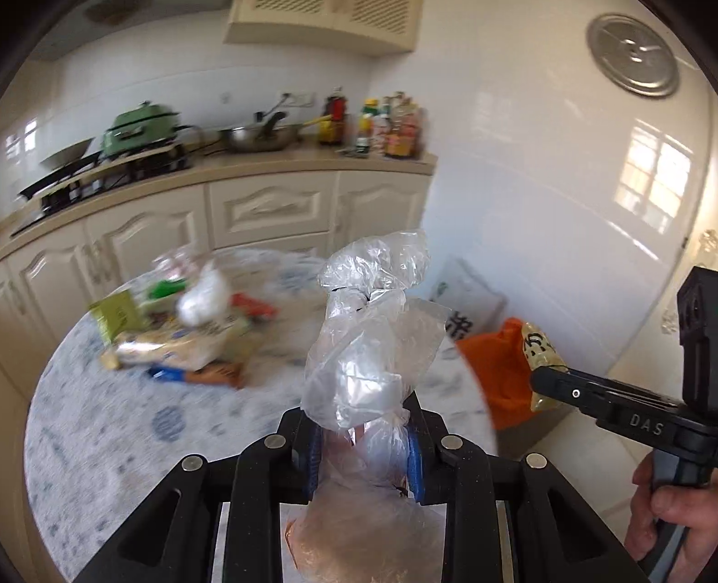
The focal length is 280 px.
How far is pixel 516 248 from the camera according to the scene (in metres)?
0.785

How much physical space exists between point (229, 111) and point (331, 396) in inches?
54.10

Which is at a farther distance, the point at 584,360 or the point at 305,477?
the point at 584,360

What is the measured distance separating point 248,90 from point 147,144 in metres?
0.614

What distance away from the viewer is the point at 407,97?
1.031 m

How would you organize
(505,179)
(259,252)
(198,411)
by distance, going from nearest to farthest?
1. (198,411)
2. (259,252)
3. (505,179)

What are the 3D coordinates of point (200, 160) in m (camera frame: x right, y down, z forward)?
(-0.536, -0.458, 0.790)

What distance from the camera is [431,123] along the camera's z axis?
97.3 centimetres

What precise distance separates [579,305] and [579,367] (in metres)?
0.182

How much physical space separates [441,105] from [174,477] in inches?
47.35

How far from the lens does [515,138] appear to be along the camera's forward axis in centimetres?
68.6

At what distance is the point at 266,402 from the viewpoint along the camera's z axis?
25.0 cm

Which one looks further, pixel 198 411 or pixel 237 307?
pixel 237 307

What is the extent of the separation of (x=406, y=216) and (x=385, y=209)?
11.4 centimetres

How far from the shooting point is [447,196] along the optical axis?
0.999 m

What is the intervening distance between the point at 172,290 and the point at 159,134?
0.691 meters

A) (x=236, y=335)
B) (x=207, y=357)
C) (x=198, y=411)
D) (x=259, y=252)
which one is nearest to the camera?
(x=198, y=411)

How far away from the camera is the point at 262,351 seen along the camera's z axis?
0.301 m

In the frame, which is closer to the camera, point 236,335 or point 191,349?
point 191,349

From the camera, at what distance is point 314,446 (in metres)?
0.074

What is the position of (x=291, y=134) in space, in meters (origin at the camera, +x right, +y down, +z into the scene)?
(-0.242, -0.572, 0.902)

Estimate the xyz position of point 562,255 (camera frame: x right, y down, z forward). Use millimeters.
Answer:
(563, -113, 644)

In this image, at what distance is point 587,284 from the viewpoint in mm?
585
